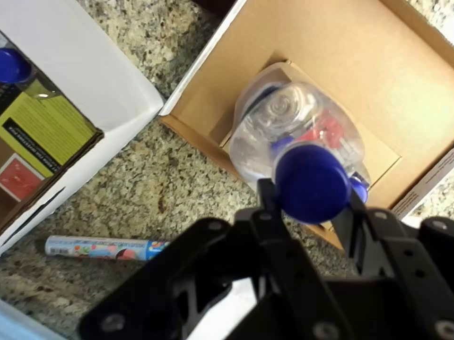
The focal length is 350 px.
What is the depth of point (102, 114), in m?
0.312
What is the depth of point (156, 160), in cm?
56.8
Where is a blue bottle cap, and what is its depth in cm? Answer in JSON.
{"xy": [313, 185], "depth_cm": 14.2}
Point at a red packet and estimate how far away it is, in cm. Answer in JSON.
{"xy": [16, 177], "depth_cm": 55.4}
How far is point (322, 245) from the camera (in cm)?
62.3
